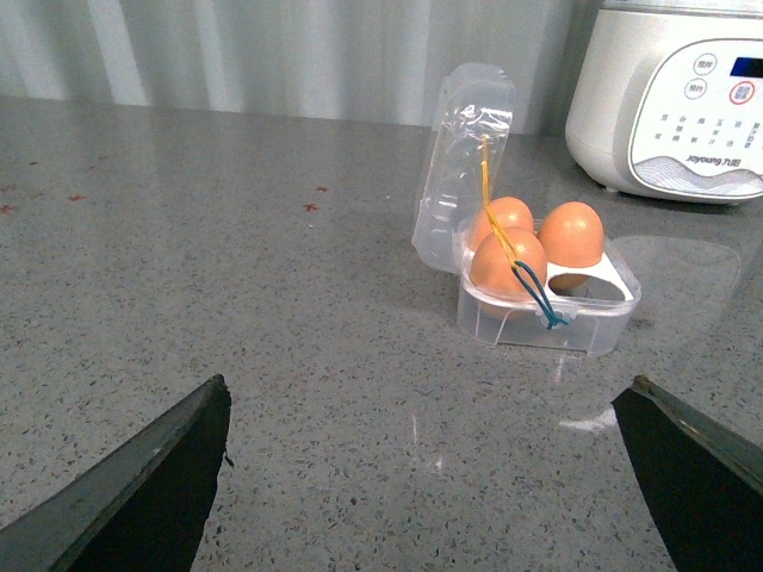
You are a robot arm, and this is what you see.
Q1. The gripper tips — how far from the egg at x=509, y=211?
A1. 21.2 centimeters

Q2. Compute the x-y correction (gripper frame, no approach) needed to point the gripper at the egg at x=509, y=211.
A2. 7.0 centimeters right, 3.2 centimeters down

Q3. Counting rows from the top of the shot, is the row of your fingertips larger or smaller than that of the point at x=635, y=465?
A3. smaller

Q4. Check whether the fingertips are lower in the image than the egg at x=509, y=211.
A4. yes

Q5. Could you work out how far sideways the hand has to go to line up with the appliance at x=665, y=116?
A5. 24.5 centimeters right

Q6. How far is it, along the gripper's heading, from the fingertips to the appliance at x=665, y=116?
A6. 36.4 centimeters

